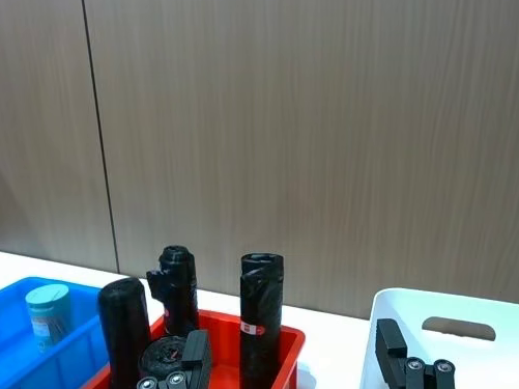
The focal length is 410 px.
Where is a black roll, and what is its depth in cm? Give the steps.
Location: (261, 280)
Edges: (240, 328), (280, 328)
Apparent size = 280 − 240 = 40 px
Physical size ≈ 4.2 cm
Distance = focal length × physical size / apparent size = 410 × 4.2 / 40 = 43.0 cm
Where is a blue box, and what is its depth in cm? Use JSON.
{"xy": [29, 382], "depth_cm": 39.6}
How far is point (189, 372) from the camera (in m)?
0.143
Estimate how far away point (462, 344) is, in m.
0.460
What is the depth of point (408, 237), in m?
0.553
